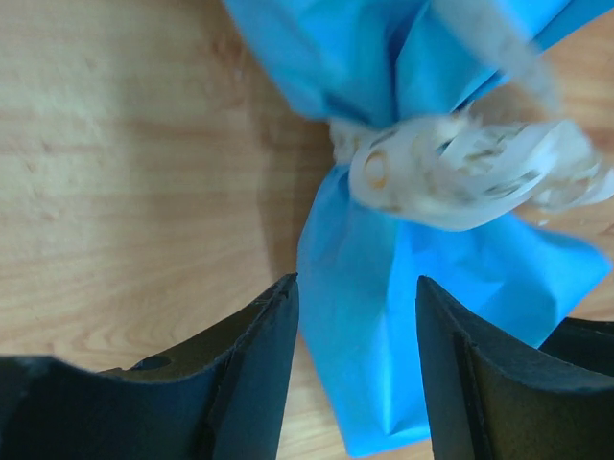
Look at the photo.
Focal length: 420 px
Is the blue paper at (365, 61) within a radius of 5 cm around the gripper fingertips? Answer: No
